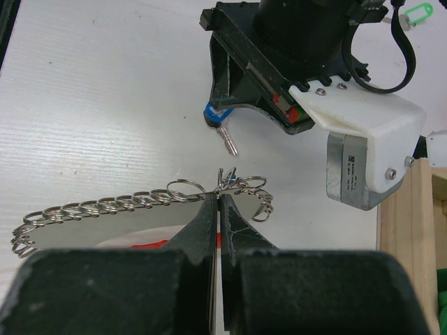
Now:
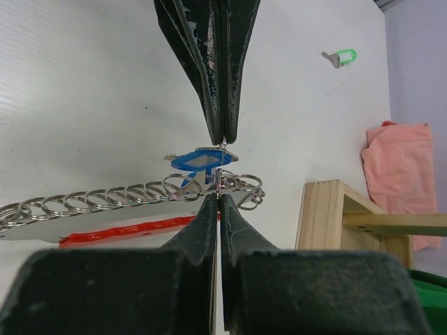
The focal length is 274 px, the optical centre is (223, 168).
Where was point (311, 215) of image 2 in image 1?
[391, 205]
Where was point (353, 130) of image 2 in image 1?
[443, 98]
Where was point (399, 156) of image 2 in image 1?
out of view
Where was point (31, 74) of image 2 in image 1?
[84, 107]
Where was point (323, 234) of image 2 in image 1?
[409, 226]
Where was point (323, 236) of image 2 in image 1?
[409, 227]
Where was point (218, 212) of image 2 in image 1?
on the gripper
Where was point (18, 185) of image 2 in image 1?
[82, 202]
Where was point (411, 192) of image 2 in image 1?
out of view
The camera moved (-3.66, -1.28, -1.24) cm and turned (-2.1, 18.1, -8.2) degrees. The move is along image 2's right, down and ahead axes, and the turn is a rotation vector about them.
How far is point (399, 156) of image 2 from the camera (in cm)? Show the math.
In image 1: out of view, so can't triangulate
Estimated depth ~ 46.8 cm
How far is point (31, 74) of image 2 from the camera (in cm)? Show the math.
In image 1: (84, 107)
Lens distortion: small
Corrected for the turn = (84, 107) rotated by (2.1, -18.1, 8.2) degrees = (-38, 48)
Shift in x = -38 - 31 = -69 px
Pixels from centre = -38 - 223 = -261 px
Depth = (focal length * move right - pixels from centre * move ahead) / shift = (274 * (-3.66) - (-261) * (-1.24)) / (-69) = (-1002.84 - 323.64) / (-69) = -1326.48 / (-69) = 19.2 cm
